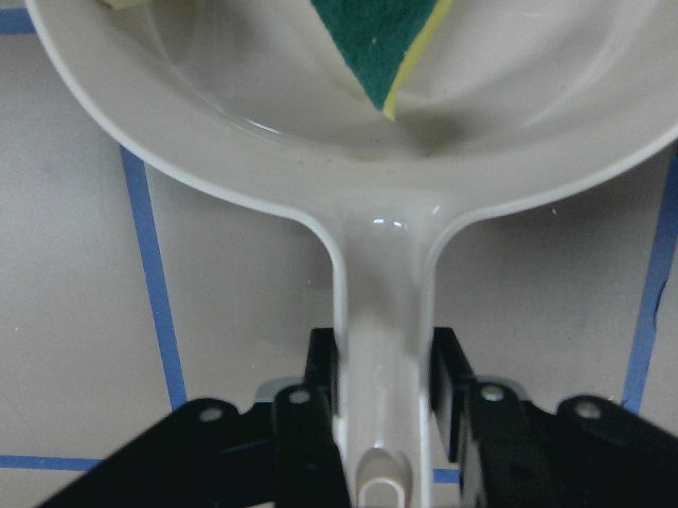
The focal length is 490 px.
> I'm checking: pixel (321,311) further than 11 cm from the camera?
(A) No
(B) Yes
B
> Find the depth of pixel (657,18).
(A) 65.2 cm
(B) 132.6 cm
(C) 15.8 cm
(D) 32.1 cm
C
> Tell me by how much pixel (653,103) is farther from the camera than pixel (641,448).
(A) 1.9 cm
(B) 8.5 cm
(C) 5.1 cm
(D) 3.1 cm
C
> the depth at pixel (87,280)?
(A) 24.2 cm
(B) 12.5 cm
A
